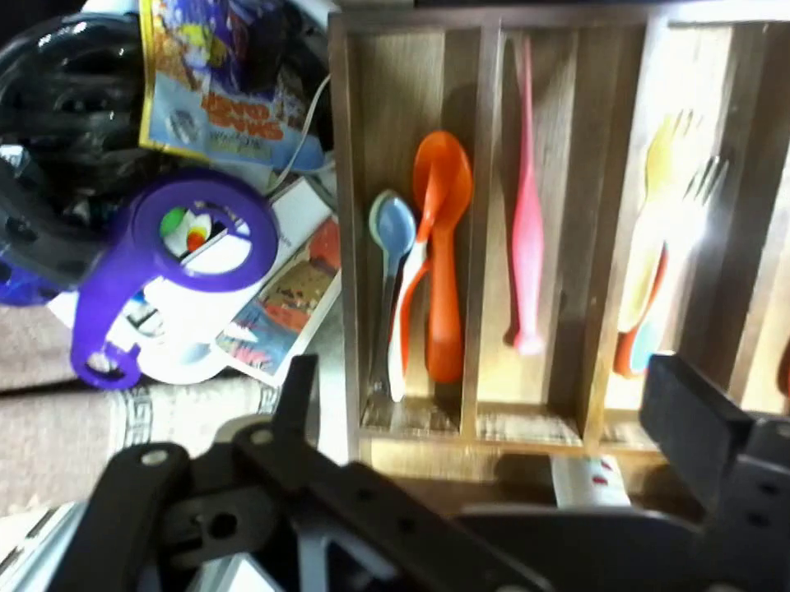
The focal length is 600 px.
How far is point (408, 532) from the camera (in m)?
0.083
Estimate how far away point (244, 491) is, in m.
0.112
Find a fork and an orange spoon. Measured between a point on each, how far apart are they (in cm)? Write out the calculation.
Fork: at (686, 223), depth ≈ 32.4 cm
Orange spoon: at (442, 163), depth ≈ 32.3 cm
Gap across the image ≈ 13.5 cm
Depth gap = 32.4 - 32.3 = 0.1 cm
Distance = √(gap across the image² + depth gap²) = √(13.5² + 0.1²) = 13.5 cm
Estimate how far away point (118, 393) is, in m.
0.954
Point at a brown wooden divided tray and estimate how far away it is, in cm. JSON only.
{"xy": [774, 67], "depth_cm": 28.4}
